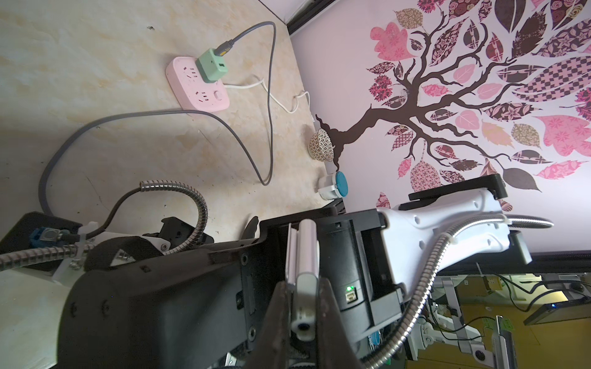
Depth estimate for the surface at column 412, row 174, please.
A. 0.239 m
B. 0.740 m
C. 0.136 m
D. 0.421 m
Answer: B. 0.740 m
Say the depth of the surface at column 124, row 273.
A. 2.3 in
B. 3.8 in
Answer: B. 3.8 in
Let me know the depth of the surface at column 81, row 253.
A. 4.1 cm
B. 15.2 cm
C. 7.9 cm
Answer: B. 15.2 cm
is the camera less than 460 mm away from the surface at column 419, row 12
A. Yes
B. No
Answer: B. No
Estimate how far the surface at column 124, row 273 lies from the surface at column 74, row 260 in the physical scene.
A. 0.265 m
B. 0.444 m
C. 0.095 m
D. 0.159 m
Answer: C. 0.095 m
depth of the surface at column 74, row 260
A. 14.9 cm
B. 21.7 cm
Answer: A. 14.9 cm
